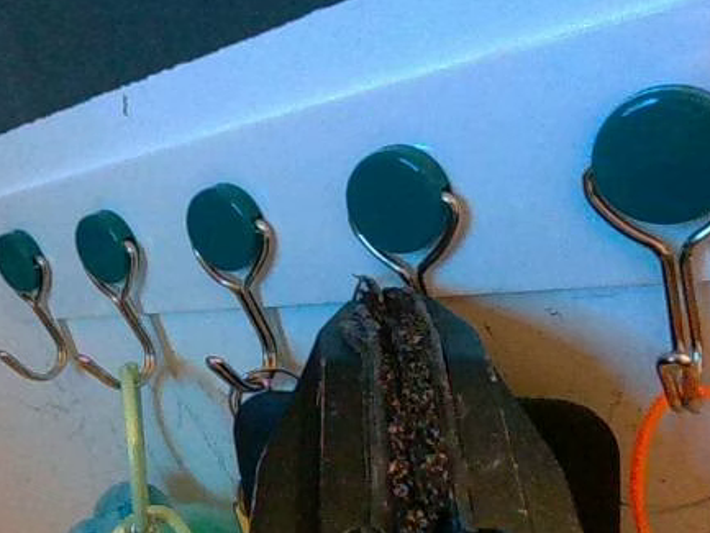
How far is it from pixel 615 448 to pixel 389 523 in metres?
0.04

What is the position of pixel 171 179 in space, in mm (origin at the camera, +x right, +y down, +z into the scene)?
(-38, -18, 133)

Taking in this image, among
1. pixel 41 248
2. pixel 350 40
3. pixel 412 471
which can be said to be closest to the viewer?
pixel 412 471

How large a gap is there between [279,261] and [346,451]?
57 mm

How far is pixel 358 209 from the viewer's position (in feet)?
0.36

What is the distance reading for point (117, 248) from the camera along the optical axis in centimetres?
14.7

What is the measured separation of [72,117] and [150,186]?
0.03 metres

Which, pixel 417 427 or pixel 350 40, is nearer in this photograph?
pixel 417 427

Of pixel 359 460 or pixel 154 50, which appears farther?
pixel 154 50

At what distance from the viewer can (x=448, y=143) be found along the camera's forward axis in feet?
0.34

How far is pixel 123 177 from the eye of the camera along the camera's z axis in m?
0.14

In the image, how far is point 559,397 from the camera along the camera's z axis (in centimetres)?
10.8

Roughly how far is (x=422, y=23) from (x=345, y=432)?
0.06m

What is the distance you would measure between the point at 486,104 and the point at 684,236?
3.3 cm

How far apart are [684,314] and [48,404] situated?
0.568 ft

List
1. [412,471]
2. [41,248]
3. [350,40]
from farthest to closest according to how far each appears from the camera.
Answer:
[41,248] > [350,40] > [412,471]

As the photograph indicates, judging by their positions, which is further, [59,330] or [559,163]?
[59,330]

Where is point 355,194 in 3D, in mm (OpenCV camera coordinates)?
(0, -12, 109)

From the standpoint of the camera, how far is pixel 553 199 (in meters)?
0.10

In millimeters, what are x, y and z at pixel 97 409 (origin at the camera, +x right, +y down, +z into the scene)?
(-70, 38, 177)

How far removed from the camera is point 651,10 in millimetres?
82

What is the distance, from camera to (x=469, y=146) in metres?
0.10

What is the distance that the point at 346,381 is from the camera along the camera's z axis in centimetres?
8.2
